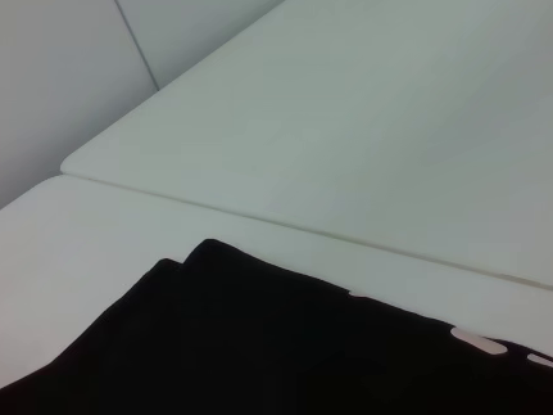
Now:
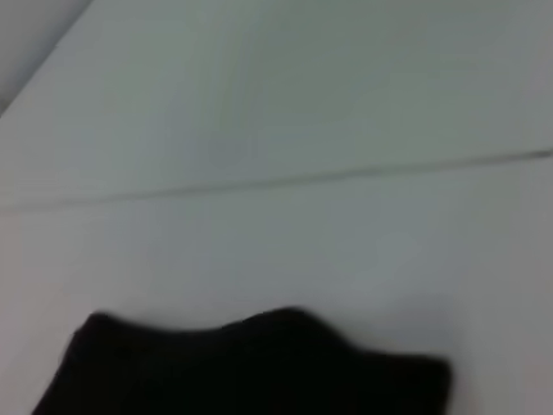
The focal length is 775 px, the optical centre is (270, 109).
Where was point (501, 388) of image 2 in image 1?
out of view
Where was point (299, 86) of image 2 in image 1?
[493, 166]
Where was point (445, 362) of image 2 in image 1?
out of view
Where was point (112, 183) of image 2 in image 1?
[258, 199]
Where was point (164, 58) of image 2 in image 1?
[339, 90]
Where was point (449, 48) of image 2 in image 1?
out of view
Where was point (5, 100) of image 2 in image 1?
[161, 81]
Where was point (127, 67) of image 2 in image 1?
[296, 86]
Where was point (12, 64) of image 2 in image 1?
[178, 48]
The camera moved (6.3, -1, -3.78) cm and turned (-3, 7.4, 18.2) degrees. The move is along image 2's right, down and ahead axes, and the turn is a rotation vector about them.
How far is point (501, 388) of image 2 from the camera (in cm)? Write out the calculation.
Same point in image 1: out of view, so can't triangulate
Depth ≈ 32.8 cm
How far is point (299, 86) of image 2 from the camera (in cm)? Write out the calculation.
Same point in image 1: (493, 166)
Lens distortion: small
Corrected for the turn = (493, 166) rotated by (3, -7.4, -18.2) degrees = (390, 70)
Parallax in x = 390 - 299 = 91 px
Pixels from centre = 390 - 270 = 120 px
Depth = (focal length × move right - pixels from centre × move ahead) / parallax = (775 × 6.3 - 120 × (-3.78)) / 91 = (4882.5 - (-453.6)) / 91 = 5336.1 / 91 = 58.6 cm
